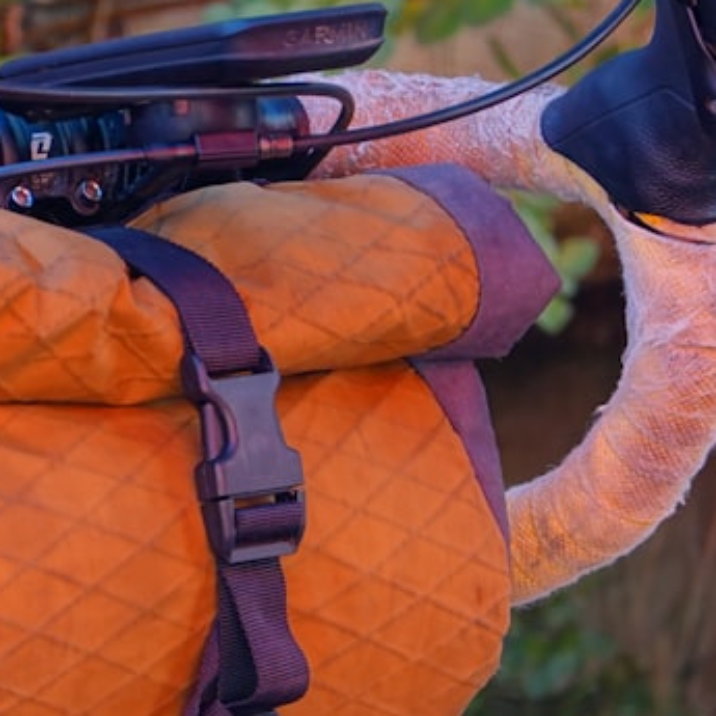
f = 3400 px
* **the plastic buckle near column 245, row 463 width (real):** 0.031 m
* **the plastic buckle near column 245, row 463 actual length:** 0.058 m
